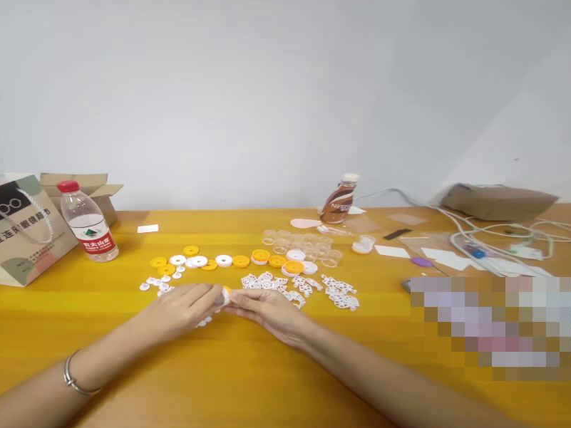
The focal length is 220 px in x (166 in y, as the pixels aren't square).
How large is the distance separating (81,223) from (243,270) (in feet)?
1.088

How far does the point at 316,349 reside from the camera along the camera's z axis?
0.886 ft

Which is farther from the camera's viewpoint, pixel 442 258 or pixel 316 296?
pixel 442 258

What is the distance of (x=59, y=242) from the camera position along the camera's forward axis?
1.139 feet

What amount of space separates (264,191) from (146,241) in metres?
0.873

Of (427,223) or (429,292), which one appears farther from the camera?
(427,223)

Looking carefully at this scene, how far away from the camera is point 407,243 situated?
63.0 centimetres

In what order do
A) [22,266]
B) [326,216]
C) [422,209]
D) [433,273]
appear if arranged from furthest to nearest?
[422,209] > [326,216] > [433,273] > [22,266]

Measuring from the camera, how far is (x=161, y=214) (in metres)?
0.585

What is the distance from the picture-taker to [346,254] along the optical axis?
55.1 centimetres

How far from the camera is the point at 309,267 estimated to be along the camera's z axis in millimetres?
469

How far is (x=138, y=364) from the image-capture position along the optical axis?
220mm

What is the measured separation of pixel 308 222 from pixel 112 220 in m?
0.532

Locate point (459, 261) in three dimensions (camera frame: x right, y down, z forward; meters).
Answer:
(0.322, 0.129, 0.591)

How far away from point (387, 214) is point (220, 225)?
1.541ft

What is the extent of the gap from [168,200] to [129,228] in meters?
0.793

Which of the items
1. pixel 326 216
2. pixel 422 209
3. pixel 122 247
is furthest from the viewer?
pixel 422 209

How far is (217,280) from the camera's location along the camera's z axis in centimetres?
39.4

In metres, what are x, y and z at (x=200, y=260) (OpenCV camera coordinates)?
(-0.164, 0.125, 0.426)

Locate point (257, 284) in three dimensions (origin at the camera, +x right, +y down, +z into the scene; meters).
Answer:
(-0.046, 0.165, 0.399)

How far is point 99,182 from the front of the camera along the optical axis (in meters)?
0.473

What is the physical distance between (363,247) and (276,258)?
0.189m

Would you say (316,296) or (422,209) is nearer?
(316,296)
